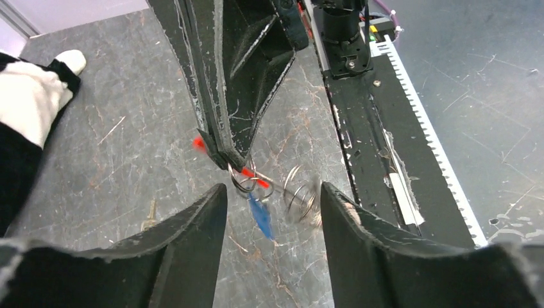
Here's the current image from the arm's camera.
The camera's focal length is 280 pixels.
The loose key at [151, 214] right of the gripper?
no
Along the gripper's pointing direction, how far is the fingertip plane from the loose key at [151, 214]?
about 4.3in
